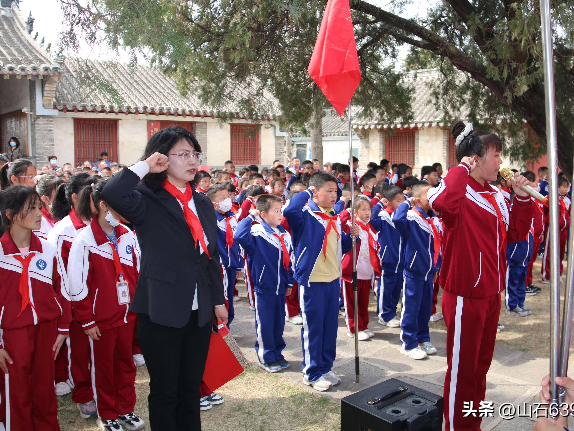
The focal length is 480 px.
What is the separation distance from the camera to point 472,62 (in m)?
5.97

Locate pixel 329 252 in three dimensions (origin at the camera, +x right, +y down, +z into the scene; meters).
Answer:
(0.34, 0.29, 3.86)

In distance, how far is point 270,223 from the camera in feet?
14.5

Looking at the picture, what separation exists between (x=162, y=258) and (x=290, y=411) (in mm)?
1820

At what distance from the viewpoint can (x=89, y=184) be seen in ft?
11.1

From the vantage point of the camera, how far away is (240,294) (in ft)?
22.5

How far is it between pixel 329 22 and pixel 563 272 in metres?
6.66

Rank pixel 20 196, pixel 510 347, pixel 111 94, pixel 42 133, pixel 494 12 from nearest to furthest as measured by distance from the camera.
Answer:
pixel 20 196
pixel 111 94
pixel 510 347
pixel 494 12
pixel 42 133

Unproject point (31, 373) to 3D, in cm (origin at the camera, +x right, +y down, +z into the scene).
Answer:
(-149, 92, 279)

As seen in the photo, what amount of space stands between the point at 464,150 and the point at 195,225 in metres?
1.80

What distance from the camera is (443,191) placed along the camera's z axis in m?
2.88

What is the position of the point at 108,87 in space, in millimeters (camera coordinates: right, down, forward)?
(-1374, -983, 3698)

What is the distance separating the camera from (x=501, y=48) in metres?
5.19

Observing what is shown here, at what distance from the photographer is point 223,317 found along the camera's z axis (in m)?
2.49

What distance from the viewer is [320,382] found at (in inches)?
149

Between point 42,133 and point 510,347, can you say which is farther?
point 42,133

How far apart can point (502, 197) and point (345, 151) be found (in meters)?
21.2

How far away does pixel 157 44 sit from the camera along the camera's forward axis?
3.93 metres

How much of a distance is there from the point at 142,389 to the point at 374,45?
20.1 ft

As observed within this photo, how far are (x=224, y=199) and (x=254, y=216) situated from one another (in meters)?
1.00

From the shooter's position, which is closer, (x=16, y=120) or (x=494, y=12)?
(x=494, y=12)

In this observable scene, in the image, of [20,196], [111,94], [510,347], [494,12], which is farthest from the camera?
[494,12]

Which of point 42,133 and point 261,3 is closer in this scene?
point 261,3
